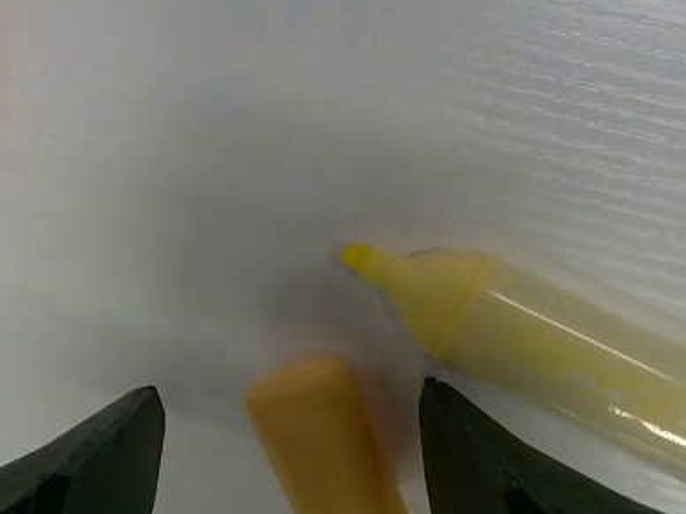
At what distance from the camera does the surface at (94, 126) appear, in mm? 152 mm
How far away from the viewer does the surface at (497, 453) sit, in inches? 3.9 in
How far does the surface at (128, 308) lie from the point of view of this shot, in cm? 16.0 cm
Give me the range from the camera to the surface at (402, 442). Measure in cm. 15.3 cm
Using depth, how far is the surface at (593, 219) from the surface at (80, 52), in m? 0.110 m
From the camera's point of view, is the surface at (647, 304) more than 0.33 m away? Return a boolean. False
